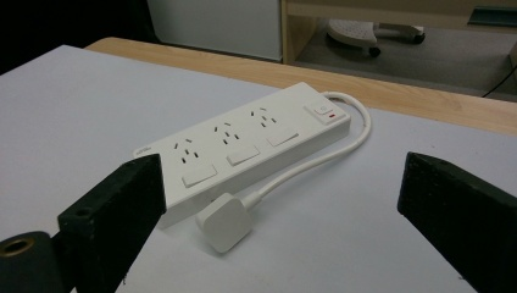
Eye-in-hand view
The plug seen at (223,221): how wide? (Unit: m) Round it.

Around 0.04 m, I'd say.

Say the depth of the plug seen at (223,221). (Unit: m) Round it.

I'd say 0.20 m.

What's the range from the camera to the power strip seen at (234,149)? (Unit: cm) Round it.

Its depth is about 26 cm.

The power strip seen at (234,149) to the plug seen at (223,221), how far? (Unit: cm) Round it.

The distance is about 8 cm.

